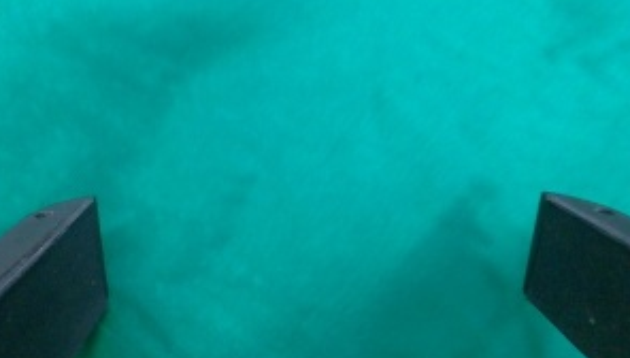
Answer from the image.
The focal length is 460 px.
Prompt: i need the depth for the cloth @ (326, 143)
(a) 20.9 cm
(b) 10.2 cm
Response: (b)

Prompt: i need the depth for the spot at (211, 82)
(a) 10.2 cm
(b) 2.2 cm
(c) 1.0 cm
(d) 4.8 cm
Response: (a)

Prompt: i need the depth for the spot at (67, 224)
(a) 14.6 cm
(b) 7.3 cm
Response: (b)

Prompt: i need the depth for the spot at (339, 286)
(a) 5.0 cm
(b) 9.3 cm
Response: (b)

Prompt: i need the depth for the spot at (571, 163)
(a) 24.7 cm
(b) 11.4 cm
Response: (b)

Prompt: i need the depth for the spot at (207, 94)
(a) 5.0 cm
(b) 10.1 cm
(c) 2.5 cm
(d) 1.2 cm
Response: (b)

